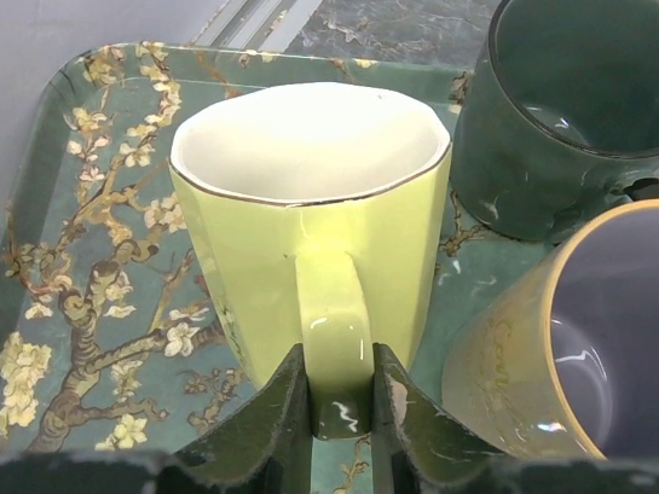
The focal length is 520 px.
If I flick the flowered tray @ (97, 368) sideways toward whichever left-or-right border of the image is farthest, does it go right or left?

right

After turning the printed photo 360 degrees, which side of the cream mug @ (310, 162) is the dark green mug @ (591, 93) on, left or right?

right

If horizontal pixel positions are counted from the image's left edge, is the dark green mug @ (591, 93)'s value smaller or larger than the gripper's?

larger

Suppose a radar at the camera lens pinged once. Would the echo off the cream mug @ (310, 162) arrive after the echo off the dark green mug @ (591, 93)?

no

